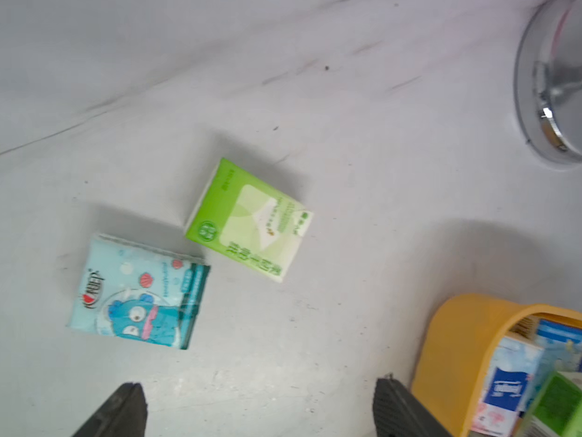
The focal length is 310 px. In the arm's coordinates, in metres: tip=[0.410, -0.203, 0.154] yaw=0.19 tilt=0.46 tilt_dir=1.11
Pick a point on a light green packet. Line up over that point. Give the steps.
Light green packet: at (569, 424)
Spot straight below the gripper: (197, 280)
Offset right in the image ≈ 0.258 m
Offset up in the image ≈ -0.107 m
Image right, in the arm's axes = (cos(yaw), sin(yaw)) = (cos(0.19), sin(0.19)) = (0.982, 0.189)
Image up, in the arm's axes = (-sin(yaw), cos(yaw)) = (-0.189, 0.982)
Move = offset right × image right + offset up × image up = 0.258 × (0.982, 0.189) + (-0.107) × (-0.189, 0.982) = (0.274, -0.056) m
Target = tip + move = (0.410, -0.203) + (0.274, -0.056) = (0.684, -0.259) m
Length of the move = √(0.274² + (-0.056)²) = 0.280 m
Lined up to begin with (within 0.02 m)? 0.280 ≥ 0.02, so no
